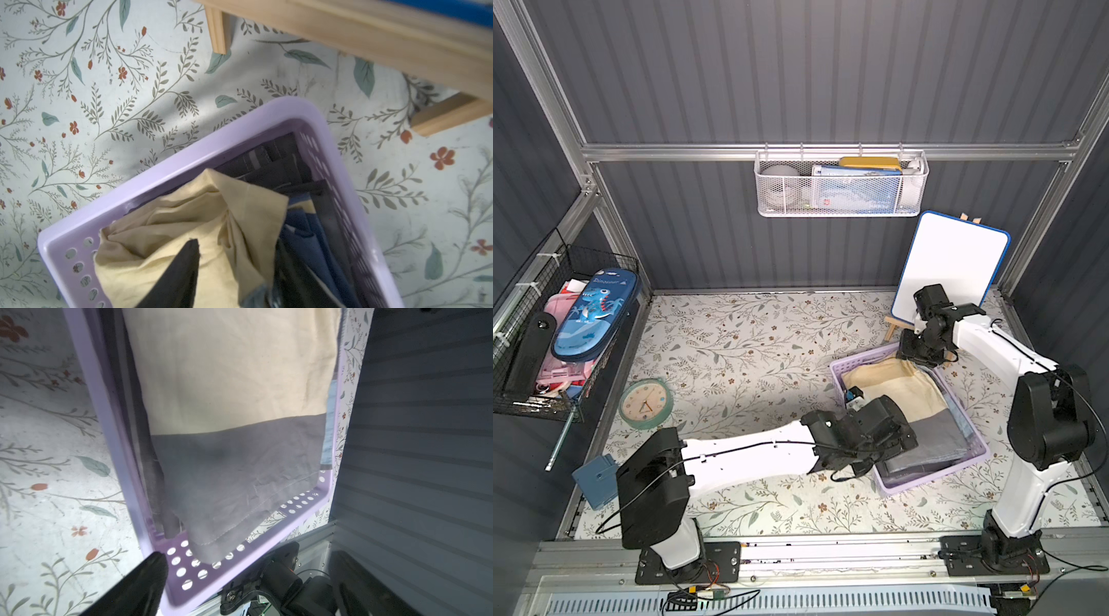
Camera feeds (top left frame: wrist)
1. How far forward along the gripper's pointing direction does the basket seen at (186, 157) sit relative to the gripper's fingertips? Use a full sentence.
Along the tool axis, the basket seen at (186, 157) sits beyond the tool tip by 0.03m.
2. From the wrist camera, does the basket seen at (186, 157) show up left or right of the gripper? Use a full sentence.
To grasp the basket seen at (186, 157), the jaws have to slide left.
